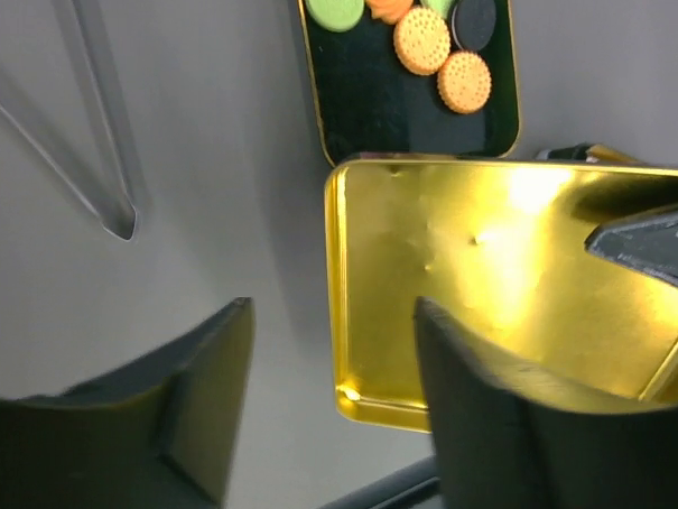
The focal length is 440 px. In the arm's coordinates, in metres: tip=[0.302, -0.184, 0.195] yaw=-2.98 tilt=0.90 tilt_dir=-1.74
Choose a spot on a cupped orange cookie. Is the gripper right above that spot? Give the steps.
Cupped orange cookie: at (421, 38)
Where the gripper would land: (241, 271)
Gap right in the image ≈ 0.134 m
Gap up in the image ≈ 0.176 m
Image right, in the arm's axes = (cos(yaw), sin(yaw)) = (cos(-2.98), sin(-2.98)) = (-0.987, -0.161)
Image up, in the arm's axes = (-sin(yaw), cos(yaw)) = (0.161, -0.987)
Move = gap right × image right + gap up × image up = 0.134 × (-0.987, -0.161) + 0.176 × (0.161, -0.987) = (-0.104, -0.195) m
Target = tip + move = (0.302, -0.184) + (-0.104, -0.195) = (0.198, -0.379) m
Distance to move = √((-0.104)² + (-0.195)²) = 0.221 m
Lined up (within 0.02 m)? 0.221 ≥ 0.02, so no
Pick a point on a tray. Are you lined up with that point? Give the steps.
Tray: at (482, 237)
Where the gripper would land: (241, 271)
Gap right in the image ≈ 0.068 m
Gap up in the image ≈ 0.024 m
Image right, in the arm's axes = (cos(yaw), sin(yaw)) = (cos(-2.98), sin(-2.98)) = (-0.987, -0.161)
Image up, in the arm's axes = (-sin(yaw), cos(yaw)) = (0.161, -0.987)
Move = gap right × image right + gap up × image up = 0.068 × (-0.987, -0.161) + 0.024 × (0.161, -0.987) = (-0.063, -0.035) m
Target = tip + move = (0.302, -0.184) + (-0.063, -0.035) = (0.239, -0.219) m
Distance to move = √((-0.063)² + (-0.035)²) = 0.072 m
Lined up (within 0.02 m)? 0.072 ≥ 0.02, so no
